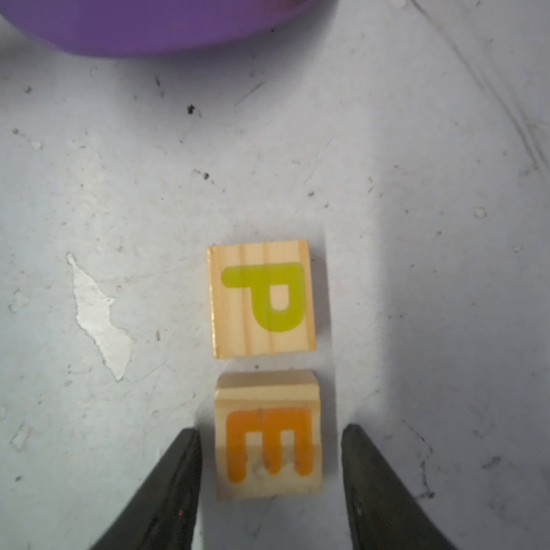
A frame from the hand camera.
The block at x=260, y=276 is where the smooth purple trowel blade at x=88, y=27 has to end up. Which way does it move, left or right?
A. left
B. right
B
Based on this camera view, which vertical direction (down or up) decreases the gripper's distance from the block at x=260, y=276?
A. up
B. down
A
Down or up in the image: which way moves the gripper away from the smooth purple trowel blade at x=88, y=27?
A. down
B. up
A
